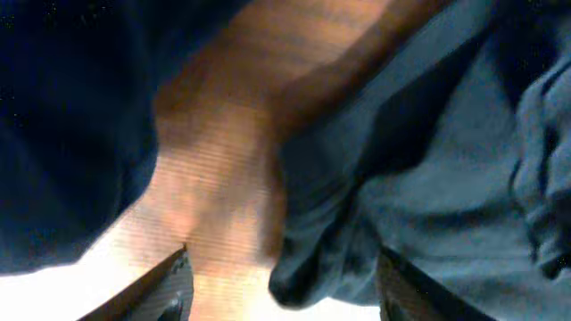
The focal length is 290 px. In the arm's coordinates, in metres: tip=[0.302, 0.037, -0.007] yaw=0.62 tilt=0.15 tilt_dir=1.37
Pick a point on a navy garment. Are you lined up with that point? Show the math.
Navy garment: at (426, 174)
Where the gripper would land: (283, 263)
Offset right in the picture ≈ 0.044 m
Offset up in the picture ≈ 0.031 m
Picture right, in the arm's axes = (cos(yaw), sin(yaw)) = (cos(0.62), sin(0.62)) = (0.814, 0.581)
Picture up, in the arm's axes = (-sin(yaw), cos(yaw)) = (-0.581, 0.814)
Move = offset right × picture right + offset up × picture up = 0.044 × (0.814, 0.581) + 0.031 × (-0.581, 0.814) = (0.018, 0.051) m
New position = tip + move = (0.302, 0.037) + (0.018, 0.051) = (0.320, 0.088) m
Length of the move = √(0.018² + 0.051²) = 0.054 m
Lined up (within 0.02 m)? 0.054 ≥ 0.02, so no
